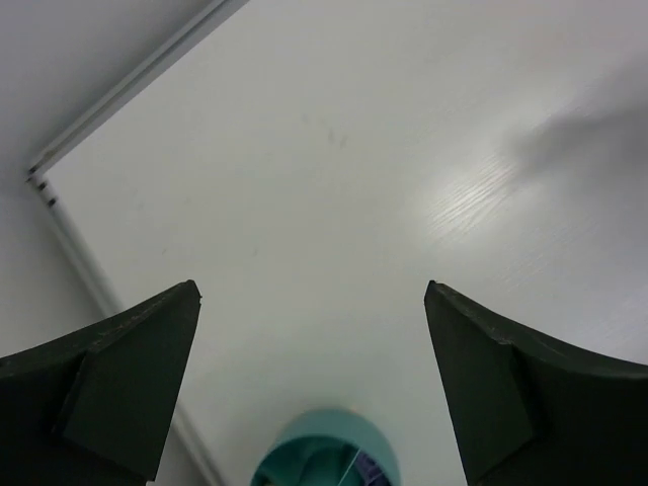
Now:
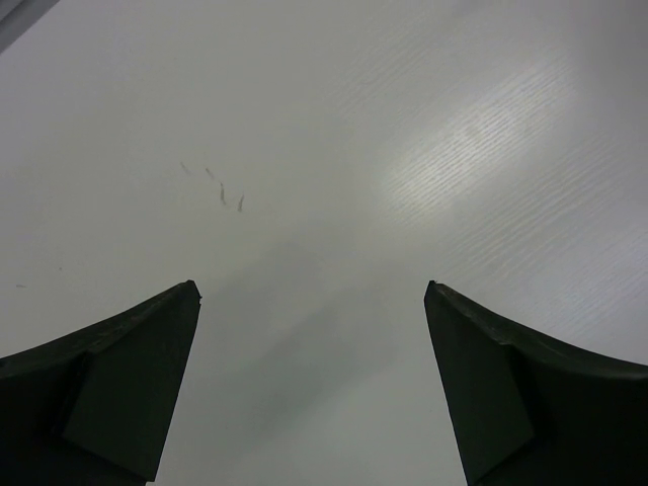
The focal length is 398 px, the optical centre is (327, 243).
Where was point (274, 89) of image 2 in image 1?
[364, 68]
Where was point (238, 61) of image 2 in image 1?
[340, 52]
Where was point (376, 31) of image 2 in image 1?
[432, 30]
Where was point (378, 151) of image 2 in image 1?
[434, 106]
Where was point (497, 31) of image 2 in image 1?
[513, 27]
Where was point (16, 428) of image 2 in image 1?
on the gripper
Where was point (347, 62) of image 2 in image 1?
[413, 50]
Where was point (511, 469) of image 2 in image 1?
on the gripper
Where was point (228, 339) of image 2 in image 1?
[328, 235]
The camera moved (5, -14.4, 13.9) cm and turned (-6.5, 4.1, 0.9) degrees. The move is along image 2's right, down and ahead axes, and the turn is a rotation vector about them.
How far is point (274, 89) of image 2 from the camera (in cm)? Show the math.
In image 1: (364, 68)
Lens distortion: small
With the camera's turn undone = (364, 68) rotated by (6.5, -4.1, -0.9) degrees = (333, 11)
Disparity in y = 11 - 89 = -78 px
Pixels from centre = 11 - 243 = -232 px
Depth = (focal length * move down - pixels from centre * move ahead) / disparity = (398 * (-14.4) - (-232) * 13.9) / (-78) = (-5731.2 - (-3224.8)) / (-78) = -2506.4 / (-78) = 32.1 cm
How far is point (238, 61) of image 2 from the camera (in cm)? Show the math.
In image 1: (340, 52)
Lens distortion: small
With the camera's turn undone = (340, 52) rotated by (6.5, -4.1, -0.9) degrees = (308, -7)
Disparity in x = 308 - 238 = 70 px
Pixels from centre = 308 - 327 = -19 px
Depth = (focal length * move right - pixels from centre * move ahead) / disparity = (398 * 5 - (-19) * 13.9) / 70 = (1990 - (-264.1)) / 70 = 2254.1 / 70 = 32.2 cm
